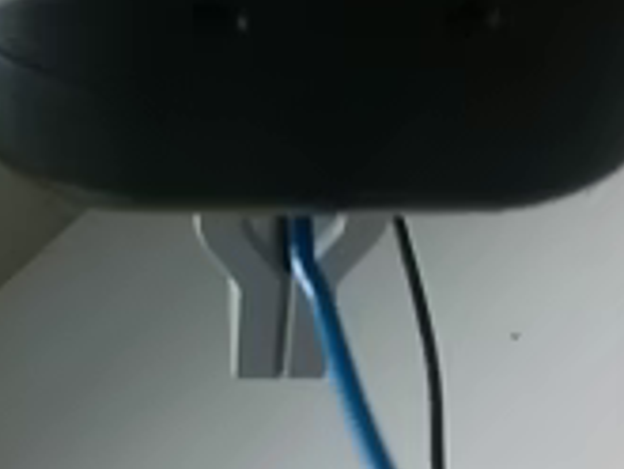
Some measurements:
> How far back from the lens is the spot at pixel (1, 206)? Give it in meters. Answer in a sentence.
Measured from the camera, the spot at pixel (1, 206) is 2.36 m away.
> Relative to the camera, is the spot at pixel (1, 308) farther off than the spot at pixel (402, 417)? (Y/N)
Y
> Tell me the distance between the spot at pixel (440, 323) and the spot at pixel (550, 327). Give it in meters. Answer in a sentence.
A string stretched from the spot at pixel (440, 323) to the spot at pixel (550, 327) would measure 0.17 m.
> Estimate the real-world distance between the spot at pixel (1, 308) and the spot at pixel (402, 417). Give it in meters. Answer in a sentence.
Between the spot at pixel (1, 308) and the spot at pixel (402, 417), the distance is 1.12 m.
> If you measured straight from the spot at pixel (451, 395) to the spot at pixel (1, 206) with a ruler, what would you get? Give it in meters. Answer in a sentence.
In the real scene, the spot at pixel (451, 395) and the spot at pixel (1, 206) are separated by 1.23 m, point to point.
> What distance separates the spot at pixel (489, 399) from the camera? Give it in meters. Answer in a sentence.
From where the picture was taken, the spot at pixel (489, 399) is about 1.44 m away.
